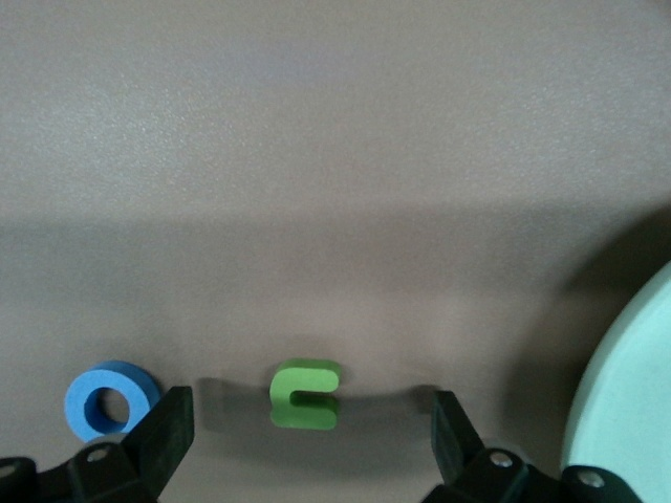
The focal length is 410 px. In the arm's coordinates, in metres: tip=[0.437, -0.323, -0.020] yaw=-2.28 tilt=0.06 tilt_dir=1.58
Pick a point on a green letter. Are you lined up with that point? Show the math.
Green letter: at (305, 395)
Going straight down, the gripper lands at: (313, 409)
Error right in the picture ≈ -0.001 m
Error up in the picture ≈ 0.014 m
Picture right, in the arm's axes = (cos(yaw), sin(yaw)) = (cos(-2.28), sin(-2.28)) = (-0.651, -0.759)
Picture up, in the arm's axes = (-sin(yaw), cos(yaw)) = (0.759, -0.651)
Move = error right × picture right + error up × picture up = -0.001 × (-0.651, -0.759) + 0.014 × (0.759, -0.651) = (0.011, -0.008) m
New position = tip + move = (0.437, -0.323) + (0.011, -0.008) = (0.448, -0.331) m
Distance to move = √(0.011² + (-0.008)²) = 0.014 m
Lined up (within 0.02 m)? 0.014 < 0.02, so yes
